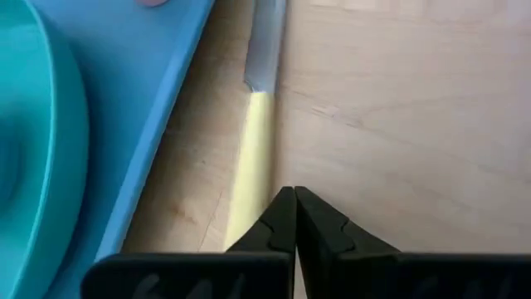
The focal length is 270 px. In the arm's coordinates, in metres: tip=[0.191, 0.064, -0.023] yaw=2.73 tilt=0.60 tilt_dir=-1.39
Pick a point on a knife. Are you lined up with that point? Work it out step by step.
Knife: at (252, 142)
Going straight down, the gripper lands at: (292, 196)
Gap right in the picture: about -0.012 m
Gap up in the picture: about 0.021 m
Picture right, in the arm's axes = (cos(yaw), sin(yaw)) = (cos(2.73), sin(2.73)) = (-0.916, 0.400)
Picture up, in the arm's axes = (-sin(yaw), cos(yaw)) = (-0.400, -0.916)
Move = gap right * picture right + gap up * picture up = -0.012 * (-0.916, 0.400) + 0.021 * (-0.400, -0.916) = (0.003, -0.024) m
Target = tip + move = (0.191, 0.064) + (0.003, -0.024) = (0.194, 0.040) m
Length of the move = sqrt(0.003^2 + (-0.024)^2) = 0.024 m
Lined up (within 0.02 m)? 0.024 >= 0.02, so no
